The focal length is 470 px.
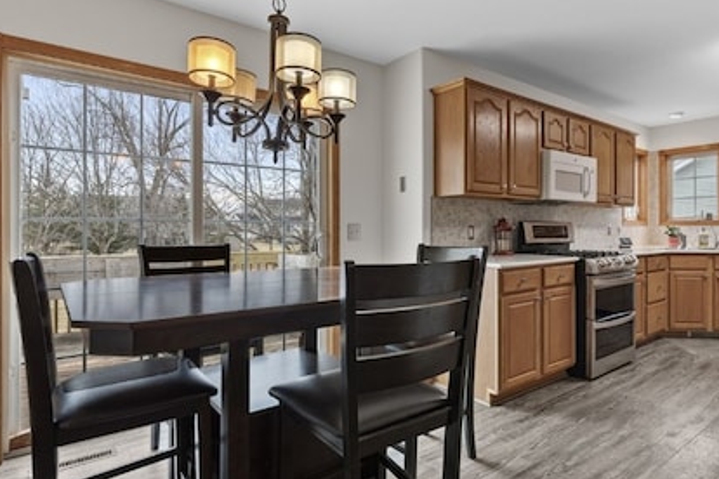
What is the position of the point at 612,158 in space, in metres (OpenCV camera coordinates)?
(2.44, -0.78, 4.30)

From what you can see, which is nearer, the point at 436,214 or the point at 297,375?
the point at 297,375

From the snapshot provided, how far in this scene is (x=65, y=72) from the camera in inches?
104

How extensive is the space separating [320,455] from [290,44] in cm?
147

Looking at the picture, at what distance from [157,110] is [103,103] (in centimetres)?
27

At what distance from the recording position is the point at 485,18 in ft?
9.34

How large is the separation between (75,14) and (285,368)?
2.11 m

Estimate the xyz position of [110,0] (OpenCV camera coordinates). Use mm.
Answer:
(-1311, -1277, 2639)

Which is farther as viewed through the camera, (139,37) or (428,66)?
(428,66)

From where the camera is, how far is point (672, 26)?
9.24 feet

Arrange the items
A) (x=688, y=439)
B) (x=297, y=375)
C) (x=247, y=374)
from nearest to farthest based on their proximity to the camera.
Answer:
(x=247, y=374) → (x=297, y=375) → (x=688, y=439)

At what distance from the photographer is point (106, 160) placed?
276cm

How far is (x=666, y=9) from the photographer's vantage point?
2600 millimetres

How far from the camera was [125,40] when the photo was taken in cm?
268

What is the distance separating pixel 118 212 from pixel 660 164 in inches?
227

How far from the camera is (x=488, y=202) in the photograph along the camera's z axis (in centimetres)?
377

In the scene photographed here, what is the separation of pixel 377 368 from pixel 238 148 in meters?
2.28

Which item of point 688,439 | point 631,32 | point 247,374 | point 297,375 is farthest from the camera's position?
point 631,32

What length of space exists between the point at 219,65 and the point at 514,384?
2.49 meters

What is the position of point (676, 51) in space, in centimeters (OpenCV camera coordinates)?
(231, -137, 318)

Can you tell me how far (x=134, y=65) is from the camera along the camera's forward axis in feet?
8.86

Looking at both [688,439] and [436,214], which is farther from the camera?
[436,214]

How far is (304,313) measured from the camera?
136 cm
